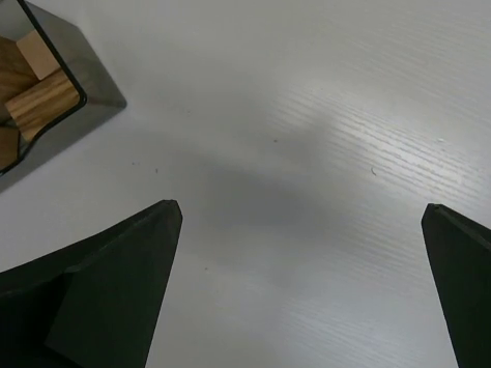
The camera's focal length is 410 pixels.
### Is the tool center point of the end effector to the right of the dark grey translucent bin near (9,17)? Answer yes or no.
Yes

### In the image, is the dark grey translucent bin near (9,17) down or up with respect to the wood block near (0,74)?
Up

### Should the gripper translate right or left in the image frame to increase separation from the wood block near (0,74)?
Right

